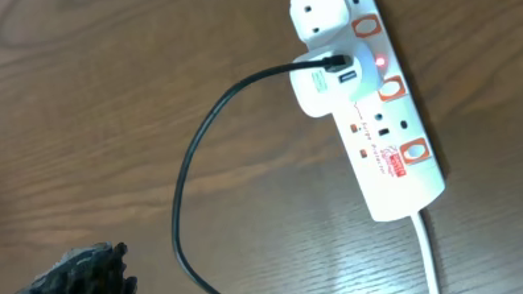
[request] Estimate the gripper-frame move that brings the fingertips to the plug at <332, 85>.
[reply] right by 0.7 cm, down by 4.9 cm, forward by 23.4 cm
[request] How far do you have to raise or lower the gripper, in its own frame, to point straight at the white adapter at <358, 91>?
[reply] down by 5.3 cm
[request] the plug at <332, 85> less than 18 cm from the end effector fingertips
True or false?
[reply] false
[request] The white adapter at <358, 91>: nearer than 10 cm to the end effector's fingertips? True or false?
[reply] false
